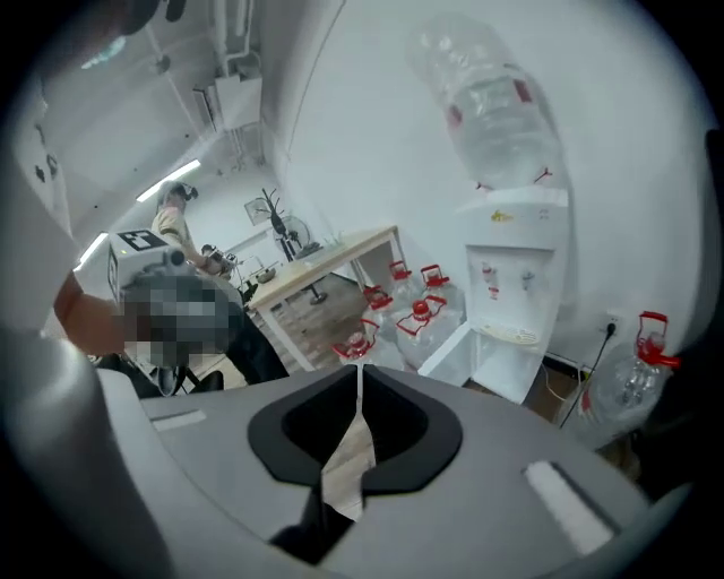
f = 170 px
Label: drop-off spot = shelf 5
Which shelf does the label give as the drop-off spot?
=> Shelf 5
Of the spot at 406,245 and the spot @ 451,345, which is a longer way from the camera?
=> The spot at 406,245.
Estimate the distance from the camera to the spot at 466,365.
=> 65.3 cm.
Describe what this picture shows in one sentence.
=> A wide-angle view over a gripper shows a white-walled room with a water dispenser, several large clear bottles with red caps and handles, a wooden table, and a person in the background.
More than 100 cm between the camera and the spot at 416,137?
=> No.
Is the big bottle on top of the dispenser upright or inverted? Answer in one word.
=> Inverted
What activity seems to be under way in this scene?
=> People seem to be using hand-held grippers or similar devices in a room, perhaps to record demonstrations.
